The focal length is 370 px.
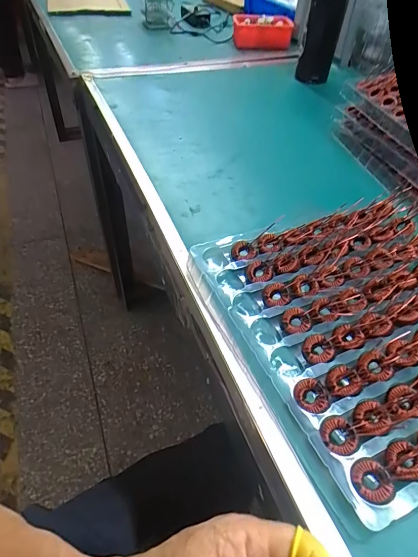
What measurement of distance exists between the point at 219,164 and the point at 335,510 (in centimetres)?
46.0

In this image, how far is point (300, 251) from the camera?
1.336 ft

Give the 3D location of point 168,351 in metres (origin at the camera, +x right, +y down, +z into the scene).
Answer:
(-0.126, 0.230, 1.165)

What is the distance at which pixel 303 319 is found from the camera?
34.8 centimetres

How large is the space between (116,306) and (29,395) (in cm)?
37.5

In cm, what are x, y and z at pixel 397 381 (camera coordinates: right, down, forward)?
(15.6, 8.5, 30.9)

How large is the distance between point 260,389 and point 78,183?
1484 mm

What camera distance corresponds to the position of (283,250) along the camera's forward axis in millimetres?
408

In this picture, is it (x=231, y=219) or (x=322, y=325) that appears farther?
(x=231, y=219)

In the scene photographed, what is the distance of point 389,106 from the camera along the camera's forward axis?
0.560m

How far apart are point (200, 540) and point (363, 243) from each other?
1.151 feet

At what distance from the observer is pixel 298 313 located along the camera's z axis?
1.157ft

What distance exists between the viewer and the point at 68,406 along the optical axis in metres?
1.021

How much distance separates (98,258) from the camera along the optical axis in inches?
54.38

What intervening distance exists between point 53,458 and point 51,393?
175 millimetres

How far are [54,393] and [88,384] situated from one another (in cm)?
9.2

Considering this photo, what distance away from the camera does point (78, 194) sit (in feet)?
5.106

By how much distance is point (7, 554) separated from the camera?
0.219 meters

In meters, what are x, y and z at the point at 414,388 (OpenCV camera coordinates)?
(0.168, 0.090, 0.305)

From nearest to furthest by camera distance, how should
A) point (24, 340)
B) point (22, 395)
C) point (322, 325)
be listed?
point (322, 325) < point (22, 395) < point (24, 340)

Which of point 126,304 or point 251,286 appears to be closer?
point 251,286

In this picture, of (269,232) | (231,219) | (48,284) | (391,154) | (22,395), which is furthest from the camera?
(48,284)
